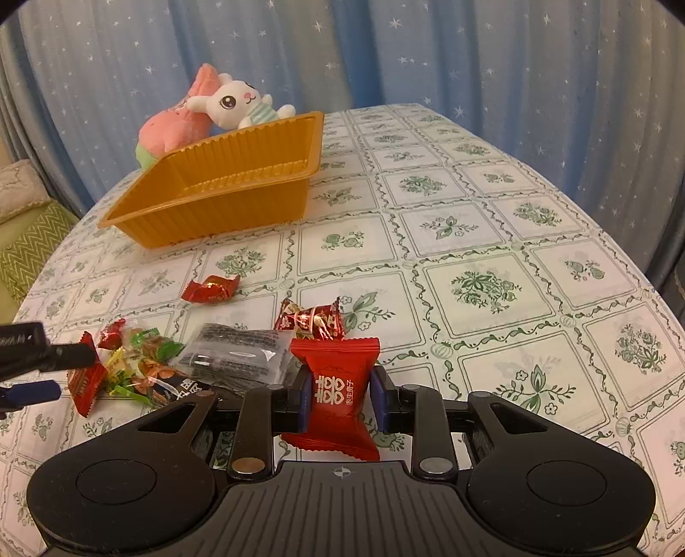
The orange tray at (x=206, y=206) sits 0.29 m from the camera.
The camera's distance to the point at (x=589, y=153) is greater than its distance to the point at (x=355, y=356) by 0.55 m.
Seen from the camera, the dark packet at (x=236, y=356) lies at a depth of 0.19 m.
Of the red snack packet at (x=336, y=364) and the point at (x=237, y=216), the one in front from the camera's view is the red snack packet at (x=336, y=364).
Looking through the camera, the point at (x=235, y=55) is about 0.63 m away.
The dark packet at (x=236, y=356) lies at a distance from the orange tray at (x=206, y=206) of about 0.18 m.
The point at (x=399, y=243) has a depth from the camera of 0.27 m.
The depth of the point at (x=225, y=107) is 0.46 m.
